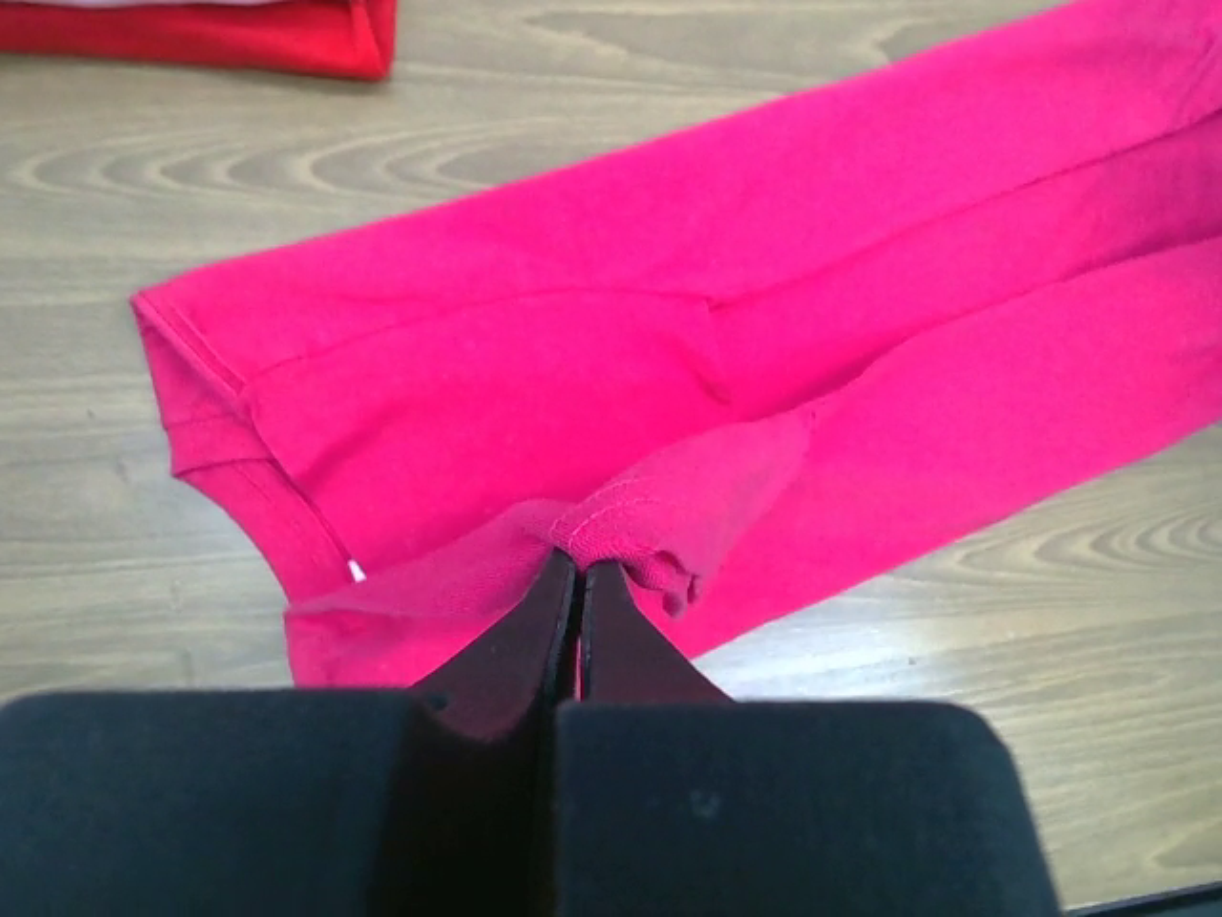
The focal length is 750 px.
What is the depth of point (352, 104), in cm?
34.5
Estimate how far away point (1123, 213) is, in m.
0.420
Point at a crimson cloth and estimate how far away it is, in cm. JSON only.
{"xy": [753, 354], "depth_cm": 36.8}
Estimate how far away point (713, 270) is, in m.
0.366
